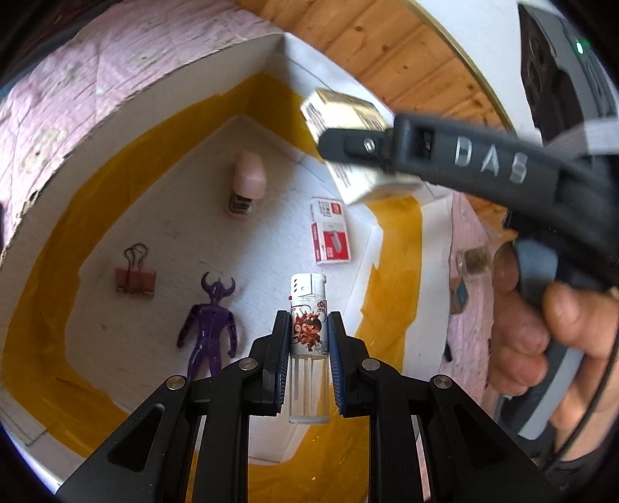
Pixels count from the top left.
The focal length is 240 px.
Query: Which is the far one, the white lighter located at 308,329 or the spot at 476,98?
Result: The spot at 476,98 sits farther back.
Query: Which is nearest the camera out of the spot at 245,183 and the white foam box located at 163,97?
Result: The nearer one is the white foam box located at 163,97.
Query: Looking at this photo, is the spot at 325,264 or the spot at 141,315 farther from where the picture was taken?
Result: The spot at 325,264 is farther.
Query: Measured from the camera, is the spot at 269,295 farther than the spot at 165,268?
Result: Yep.
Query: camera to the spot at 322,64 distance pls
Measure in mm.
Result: It's about 150 mm away.
